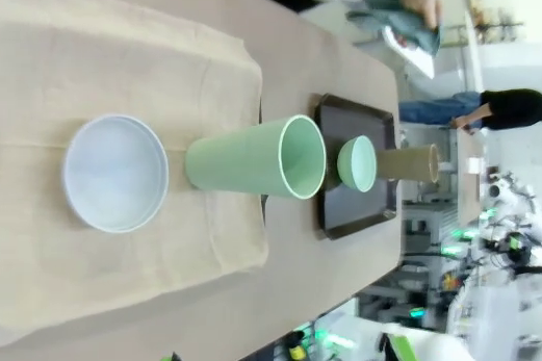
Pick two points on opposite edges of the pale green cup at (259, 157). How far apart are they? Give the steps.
Real size: about 17.8 cm
Edge pixels: (185, 157), (326, 157)
Size in the image = 326 - 185 = 141 px
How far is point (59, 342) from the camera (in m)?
0.372
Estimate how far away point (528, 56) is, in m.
3.144
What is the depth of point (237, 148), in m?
0.410
